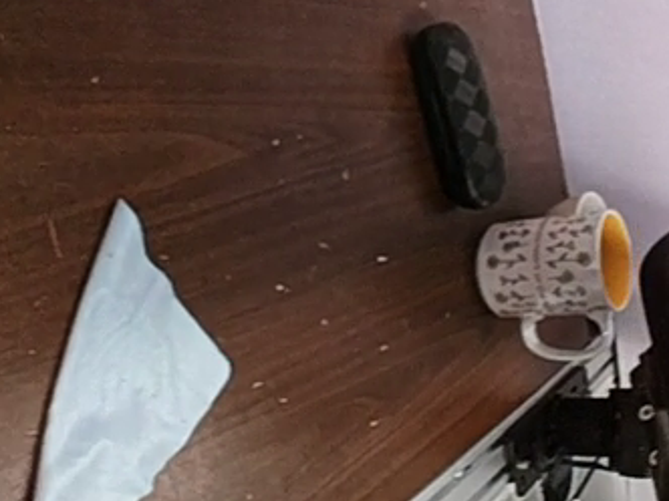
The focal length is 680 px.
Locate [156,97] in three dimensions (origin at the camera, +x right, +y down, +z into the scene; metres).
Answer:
(-0.099, -0.082, 0.358)

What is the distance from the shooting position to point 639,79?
0.740 metres

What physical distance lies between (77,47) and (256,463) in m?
0.250

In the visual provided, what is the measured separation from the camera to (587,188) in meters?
0.812

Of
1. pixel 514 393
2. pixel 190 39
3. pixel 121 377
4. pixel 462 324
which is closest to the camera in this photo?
pixel 121 377

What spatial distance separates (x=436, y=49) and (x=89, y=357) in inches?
14.12

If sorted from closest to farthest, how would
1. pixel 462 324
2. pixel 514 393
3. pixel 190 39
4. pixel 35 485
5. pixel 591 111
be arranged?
pixel 35 485 < pixel 190 39 < pixel 462 324 < pixel 514 393 < pixel 591 111

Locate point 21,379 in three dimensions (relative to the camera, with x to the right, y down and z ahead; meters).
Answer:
(-0.146, 0.059, 0.290)

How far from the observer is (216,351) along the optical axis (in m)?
0.376

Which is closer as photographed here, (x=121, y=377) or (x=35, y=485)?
(x=35, y=485)

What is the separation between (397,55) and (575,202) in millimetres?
244

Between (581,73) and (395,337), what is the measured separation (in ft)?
1.587

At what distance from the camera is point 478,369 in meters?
0.581

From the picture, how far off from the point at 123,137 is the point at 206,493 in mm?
196

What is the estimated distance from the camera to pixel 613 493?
79.7 cm

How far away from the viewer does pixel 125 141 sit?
34.4 cm

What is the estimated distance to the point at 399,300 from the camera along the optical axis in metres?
0.505

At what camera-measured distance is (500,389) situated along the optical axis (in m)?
0.604

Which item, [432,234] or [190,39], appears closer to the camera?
[190,39]

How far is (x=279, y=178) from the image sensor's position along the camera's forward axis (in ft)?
1.392

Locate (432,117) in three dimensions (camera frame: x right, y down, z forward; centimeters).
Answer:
(7.8, -10.8, 54.0)

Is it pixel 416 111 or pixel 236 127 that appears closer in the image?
pixel 236 127

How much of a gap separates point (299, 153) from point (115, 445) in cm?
21.6
